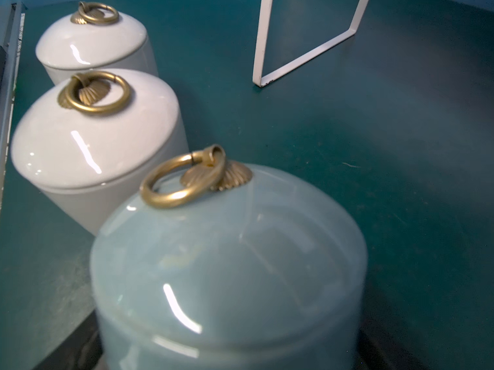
**Question:** Relative to my fingertips, how far to the side is the white canister at (98, 37) (millimeters)?
**Answer:** It's 82 mm left.

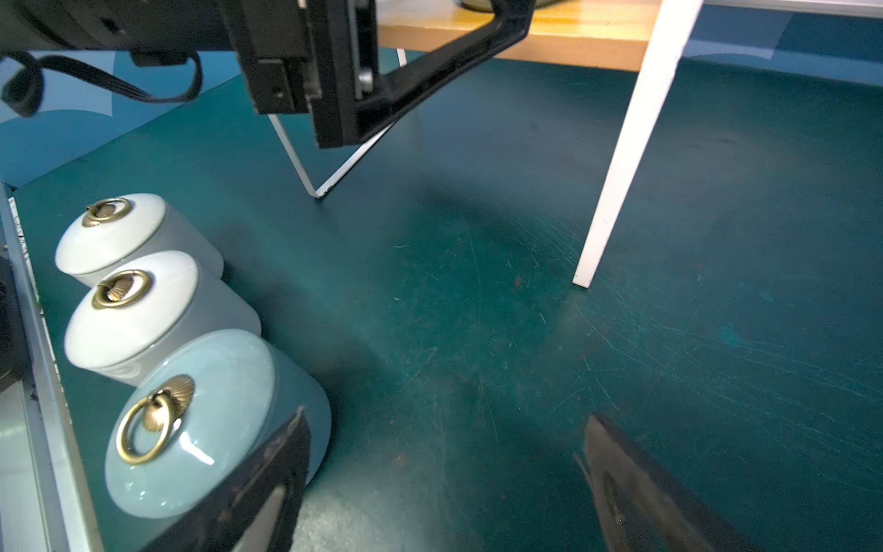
**Question:** Relative to my fingertips, how far to the side is the white canister at (130, 227) (millimeters)?
**Answer:** It's 231 mm left.

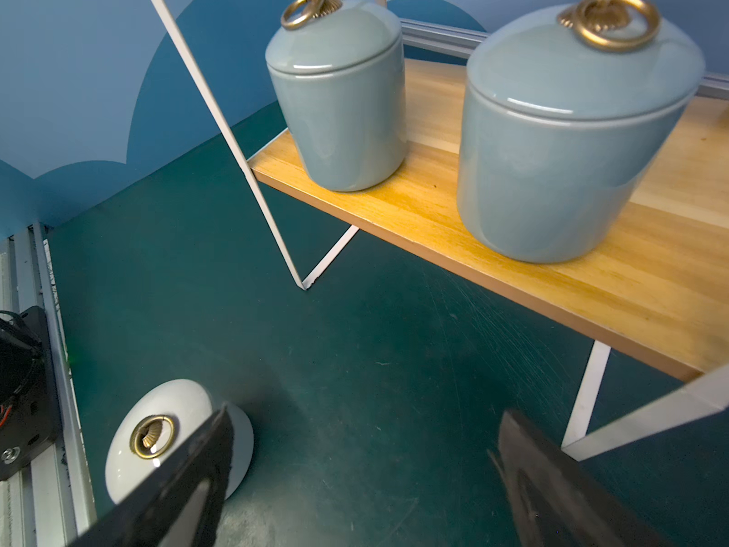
**Question:** Relative to my fingertips, how far to the side is the end grey-blue canister at (582, 82) (millimeters)?
**Answer:** It's 72 mm right.

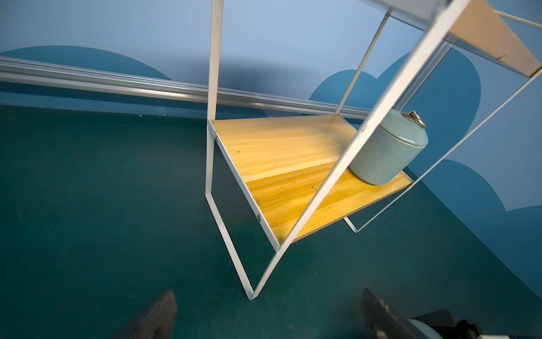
**Question:** Relative to my fingertips, how far to the side is the end grey-blue canister at (398, 140) (millimeters)?
**Answer:** It's 153 mm right.

